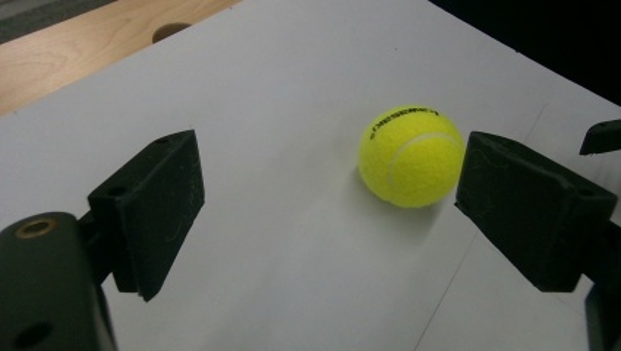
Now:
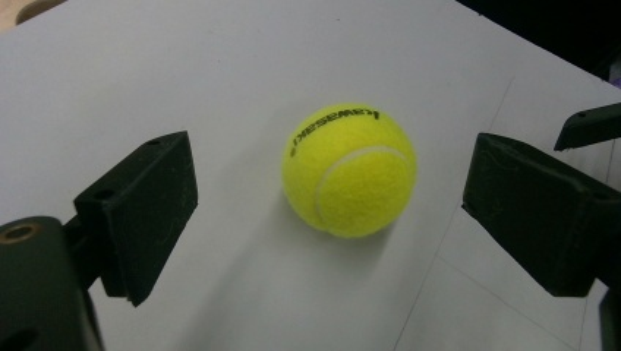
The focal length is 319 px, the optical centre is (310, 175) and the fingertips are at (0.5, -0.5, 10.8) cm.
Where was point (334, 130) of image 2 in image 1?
[406, 120]
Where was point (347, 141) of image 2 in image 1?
[416, 127]
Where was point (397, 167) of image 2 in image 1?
[453, 150]
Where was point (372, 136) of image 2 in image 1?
[435, 126]
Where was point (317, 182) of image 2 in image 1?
[392, 156]
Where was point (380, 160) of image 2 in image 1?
[440, 142]
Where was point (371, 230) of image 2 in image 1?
[428, 200]
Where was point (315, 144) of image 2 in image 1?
[392, 129]
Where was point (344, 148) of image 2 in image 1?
[414, 132]
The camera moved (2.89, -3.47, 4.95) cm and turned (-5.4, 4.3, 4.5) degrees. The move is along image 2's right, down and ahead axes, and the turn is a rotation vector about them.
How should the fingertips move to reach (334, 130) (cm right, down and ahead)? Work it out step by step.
In image 1: (406, 120)
Lens distortion: small
Without the rotation = (406, 120) rotated by (5.4, -4.3, -4.5) degrees = (376, 83)
Shift in y = 83 − 130 = -47 px
Pixels from centre = 83 − 175 = -92 px
Depth = (focal length × move down − pixels from centre × move ahead) ÷ shift = (319 × (-3.47) − (-92) × 4.95) ÷ (-47) = (-1106.93 − (-455.4)) ÷ (-47) = -651.53 ÷ (-47) = 13.9 cm
Right of the camera = (x − centre x) × depth ÷ focal length = (334 − 310) × 13.9 ÷ 319 = 1.0 cm
Down from the camera = (y − centre y) × depth ÷ focal length = (130 − 175) × 13.9 ÷ 319 = -2.0 cm
From the fingertips = (right, down, depth) − fingertips = (1.0, -2.0, 13.9) − (0.5, -0.5, 10.8) = (0.5, -1.5, 3.1) cm
If I closed now, would that point be between the fingertips? no
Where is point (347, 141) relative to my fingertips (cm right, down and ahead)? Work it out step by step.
In image 1: (416, 127)
Lens distortion: small
Without the rotation = (416, 127) rotated by (5.4, -4.3, -4.5) degrees = (387, 90)
Shift in y = 90 − 141 = -51 px
Pixels from centre = 90 − 175 = -85 px
Depth = (focal length × move down − pixels from centre × move ahead) ÷ shift = (319 × (-3.47) − (-85) × 4.95) ÷ (-51) = (-1106.93 − (-420.75)) ÷ (-51) = -686.18 ÷ (-51) = 13.5 cm
Right of the camera = (x − centre x) × depth ÷ focal length = (347 − 310) × 13.5 ÷ 319 = 1.6 cm
Down from the camera = (y − centre y) × depth ÷ focal length = (141 − 175) × 13.5 ÷ 319 = -1.4 cm
From the fingertips = (right, down, depth) − fingertips = (1.6, -1.4, 13.5) − (0.5, -0.5, 10.8) = (1.1, -0.9, 2.7) cm
If I closed now, would that point be between the fingertips? no
